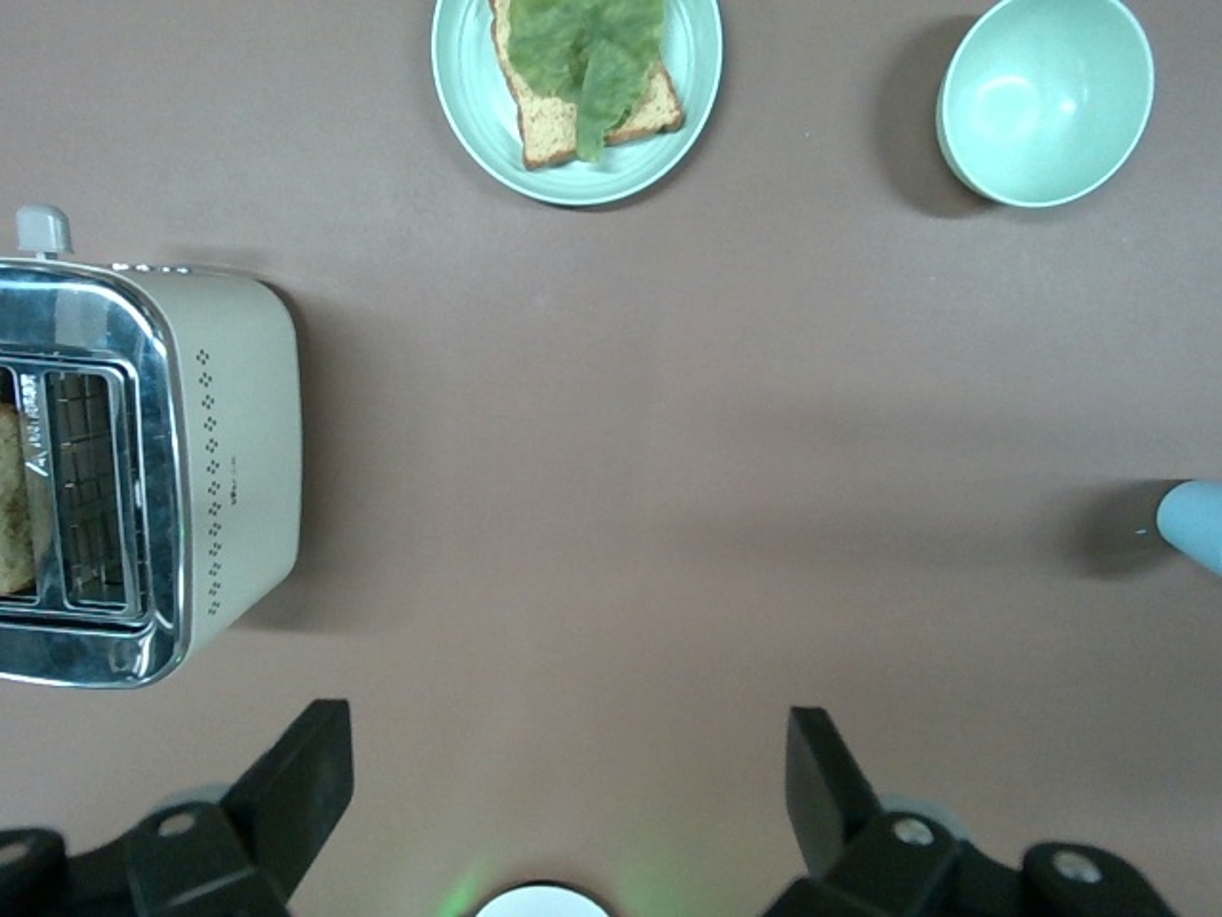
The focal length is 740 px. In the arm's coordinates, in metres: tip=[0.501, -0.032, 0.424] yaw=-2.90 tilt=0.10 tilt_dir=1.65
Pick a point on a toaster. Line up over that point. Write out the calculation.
Toaster: pixel (149, 386)
Spot straight below the gripper: (612, 445)
Error right in the image ≈ -0.248 m
Error up in the image ≈ 0.066 m
Image right, in the arm's axes = (cos(yaw), sin(yaw)) = (cos(-2.90), sin(-2.90)) = (-0.971, -0.239)
Image up, in the arm's axes = (-sin(yaw), cos(yaw)) = (0.239, -0.971)
Move = error right × image right + error up × image up = -0.248 × (-0.971, -0.239) + 0.066 × (0.239, -0.971) = (0.257, -0.005) m
Goal = tip + move = (0.501, -0.032) + (0.257, -0.005) = (0.758, -0.037) m
Length of the move = √(0.257² + (-0.005)²) = 0.257 m
Already lined up (within 0.02 m)? 0.257 ≥ 0.02, so no
